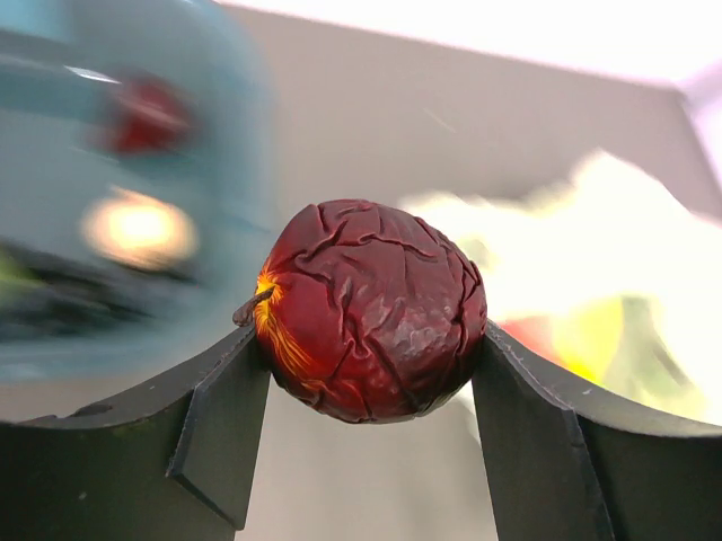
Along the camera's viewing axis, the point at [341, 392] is 10.8 cm out.
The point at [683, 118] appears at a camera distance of 69.4 cm.
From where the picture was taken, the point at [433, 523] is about 32.5 cm away.
